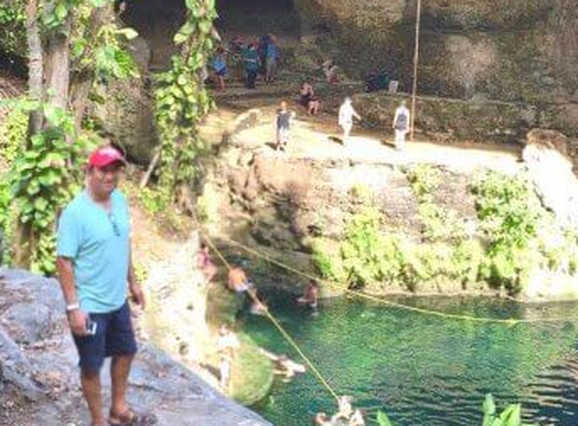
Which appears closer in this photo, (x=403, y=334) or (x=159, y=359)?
(x=159, y=359)

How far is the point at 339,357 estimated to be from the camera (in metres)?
14.7

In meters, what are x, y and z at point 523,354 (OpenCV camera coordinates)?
(3.65, 2.20, 15.07)

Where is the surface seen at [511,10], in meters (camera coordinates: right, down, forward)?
(5.09, -4.62, 21.69)

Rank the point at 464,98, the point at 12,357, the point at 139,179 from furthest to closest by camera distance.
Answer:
the point at 464,98 > the point at 139,179 > the point at 12,357

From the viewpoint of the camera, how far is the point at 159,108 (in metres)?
14.5

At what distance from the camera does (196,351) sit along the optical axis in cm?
1363

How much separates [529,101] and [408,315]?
7027 mm

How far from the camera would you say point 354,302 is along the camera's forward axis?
16.9 meters

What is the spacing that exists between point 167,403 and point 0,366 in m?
0.84

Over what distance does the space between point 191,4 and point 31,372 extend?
9959mm

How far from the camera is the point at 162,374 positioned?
213 inches

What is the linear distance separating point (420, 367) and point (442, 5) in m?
10.4

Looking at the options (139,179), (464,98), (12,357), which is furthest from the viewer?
(464,98)

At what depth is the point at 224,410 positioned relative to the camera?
502cm

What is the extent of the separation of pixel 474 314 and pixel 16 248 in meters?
9.82

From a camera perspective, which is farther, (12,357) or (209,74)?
(209,74)

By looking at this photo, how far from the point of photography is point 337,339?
1537 cm

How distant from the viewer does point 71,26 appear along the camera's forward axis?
8.18 meters

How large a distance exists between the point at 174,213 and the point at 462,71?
937 centimetres

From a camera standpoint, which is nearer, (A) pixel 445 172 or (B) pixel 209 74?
(A) pixel 445 172

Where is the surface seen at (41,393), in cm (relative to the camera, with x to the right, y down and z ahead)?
(-118, 86, 484)

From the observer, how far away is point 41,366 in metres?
5.08
